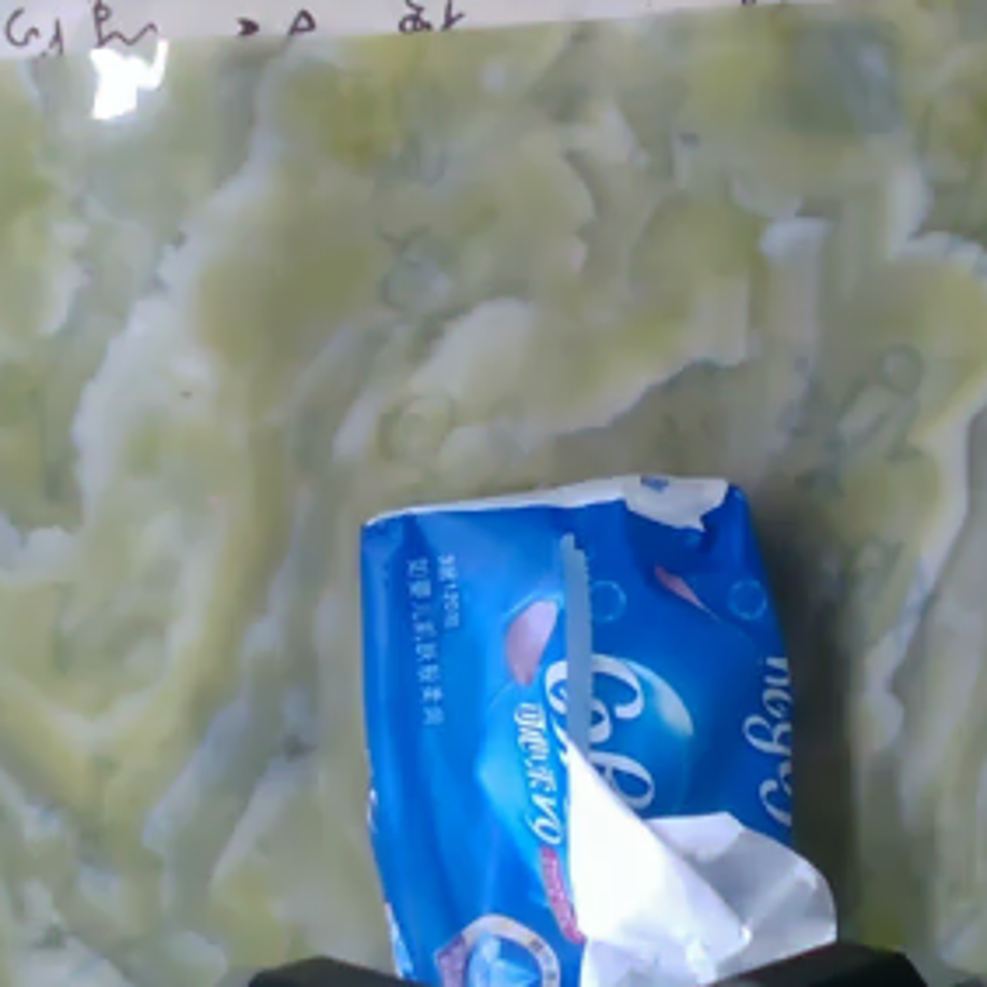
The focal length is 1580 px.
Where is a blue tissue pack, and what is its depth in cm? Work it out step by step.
Position in the image: (477, 596)
Opposite edges: (373, 778), (789, 716)
Apparent size = √((789 − 373)² + (778 − 716)²) = 421 px
True size ≈ 10.6 cm
Depth = focal length × true size ÷ apparent size = 1580 × 10.6 ÷ 421 = 39.8 cm
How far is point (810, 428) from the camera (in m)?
0.42
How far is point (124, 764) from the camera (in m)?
0.42
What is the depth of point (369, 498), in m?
0.42
